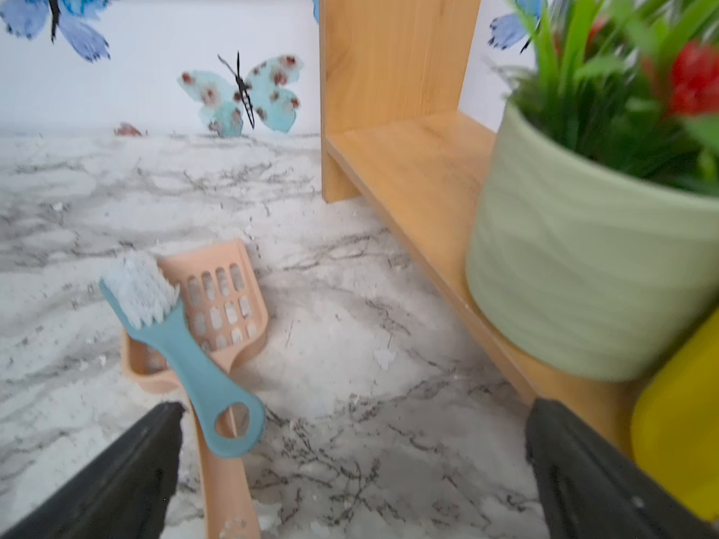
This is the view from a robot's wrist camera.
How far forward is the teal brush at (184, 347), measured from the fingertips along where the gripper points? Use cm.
Estimated 9.8cm.
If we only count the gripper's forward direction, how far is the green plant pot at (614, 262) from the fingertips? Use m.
Something like 0.038m.
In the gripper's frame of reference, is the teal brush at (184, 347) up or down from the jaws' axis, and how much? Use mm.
You'd move 72mm down.
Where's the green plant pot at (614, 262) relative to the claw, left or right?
Right, as far as I can tell.
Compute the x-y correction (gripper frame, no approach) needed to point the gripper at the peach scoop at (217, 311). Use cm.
Move the gripper 9.4cm left and 8.5cm down.
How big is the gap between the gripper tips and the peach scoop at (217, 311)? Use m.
Approximately 0.192m.
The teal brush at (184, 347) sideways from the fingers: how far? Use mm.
From here, 97mm left.
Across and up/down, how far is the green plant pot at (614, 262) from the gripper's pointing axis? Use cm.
It's 8.6cm right and 2.3cm up.
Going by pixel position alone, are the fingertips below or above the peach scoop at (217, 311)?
In the image, the fingertips are below the peach scoop at (217, 311).
